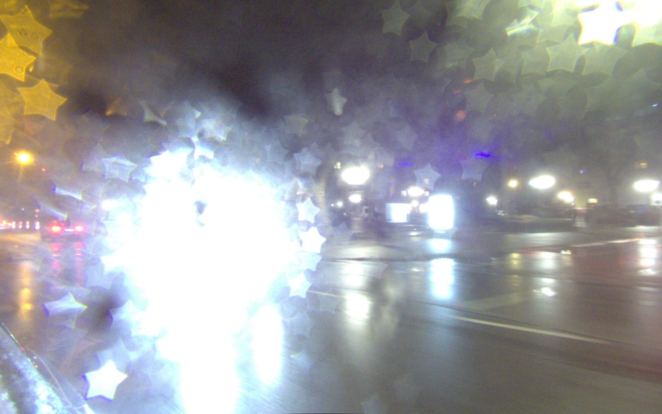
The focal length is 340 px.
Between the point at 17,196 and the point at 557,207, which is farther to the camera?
the point at 17,196

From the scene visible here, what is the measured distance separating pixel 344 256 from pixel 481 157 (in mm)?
48443

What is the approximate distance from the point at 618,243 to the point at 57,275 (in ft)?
76.6

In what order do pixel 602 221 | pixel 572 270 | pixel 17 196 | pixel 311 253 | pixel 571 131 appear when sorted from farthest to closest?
pixel 17 196, pixel 571 131, pixel 602 221, pixel 311 253, pixel 572 270

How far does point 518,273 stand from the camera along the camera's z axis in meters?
8.65

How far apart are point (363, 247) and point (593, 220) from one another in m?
16.5

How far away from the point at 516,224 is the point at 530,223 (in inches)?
36.6

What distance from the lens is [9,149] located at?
69.5m

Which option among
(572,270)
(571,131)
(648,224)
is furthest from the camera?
(571,131)

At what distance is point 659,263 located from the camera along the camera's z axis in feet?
33.2

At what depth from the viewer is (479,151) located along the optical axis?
57.7 meters

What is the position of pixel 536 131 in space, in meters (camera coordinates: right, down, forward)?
(35.99, -12.37, 58.80)

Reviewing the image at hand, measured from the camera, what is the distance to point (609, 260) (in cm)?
1114

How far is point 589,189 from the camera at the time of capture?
64.6 meters

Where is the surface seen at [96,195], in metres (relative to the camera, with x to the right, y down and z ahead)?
(-42.93, -1.97, 64.32)

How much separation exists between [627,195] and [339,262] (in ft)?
224

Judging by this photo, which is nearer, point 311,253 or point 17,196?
point 311,253

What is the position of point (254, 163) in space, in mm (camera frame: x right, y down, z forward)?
(-6923, -4047, 33622)

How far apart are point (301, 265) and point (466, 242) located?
8.46 m

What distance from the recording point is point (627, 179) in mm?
58003

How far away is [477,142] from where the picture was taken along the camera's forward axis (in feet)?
215

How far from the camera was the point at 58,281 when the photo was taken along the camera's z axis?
870 cm

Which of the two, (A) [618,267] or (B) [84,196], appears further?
(B) [84,196]
